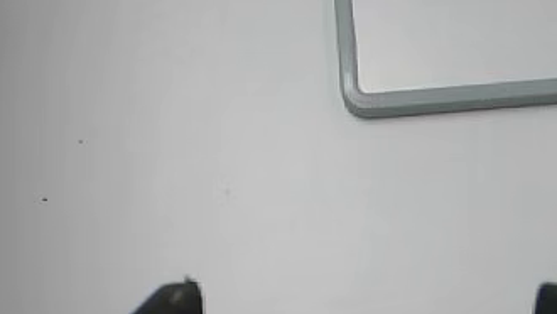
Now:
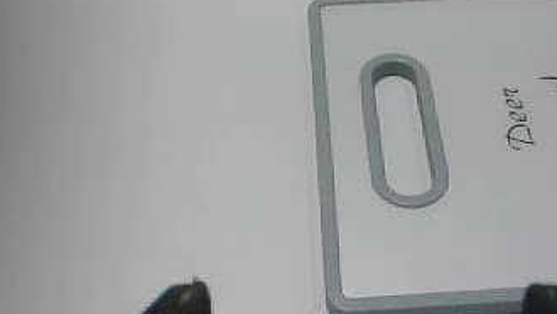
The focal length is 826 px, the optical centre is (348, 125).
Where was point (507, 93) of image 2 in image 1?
out of view
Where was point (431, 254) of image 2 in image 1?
[456, 41]
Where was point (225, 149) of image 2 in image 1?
out of view
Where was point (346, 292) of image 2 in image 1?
[363, 87]
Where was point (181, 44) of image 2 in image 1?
out of view
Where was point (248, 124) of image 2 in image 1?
out of view
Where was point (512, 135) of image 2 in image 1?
out of view
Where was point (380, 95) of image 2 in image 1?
out of view
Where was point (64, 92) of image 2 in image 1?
out of view
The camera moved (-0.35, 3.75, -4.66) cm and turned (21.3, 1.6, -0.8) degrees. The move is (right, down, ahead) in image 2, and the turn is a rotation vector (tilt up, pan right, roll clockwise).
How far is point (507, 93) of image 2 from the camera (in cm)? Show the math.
In image 1: out of view, so can't triangulate
Depth ≈ 47.9 cm
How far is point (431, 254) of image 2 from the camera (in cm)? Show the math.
In image 1: (456, 41)
Lens distortion: small
Without the rotation = (456, 41) rotated by (-21.3, -1.6, 0.8) degrees = (434, 355)
Shift in y = 355 − 254 = 101 px
Pixels from centre = 355 − 125 = 230 px
Depth = (focal length × move down − pixels from centre × move ahead) / shift = (826 × 3.75 − 230 × (-4.66)) / 101 = (3097.5 − (-1071.8)) / 101 = 4169.3 / 101 = 41.3 cm
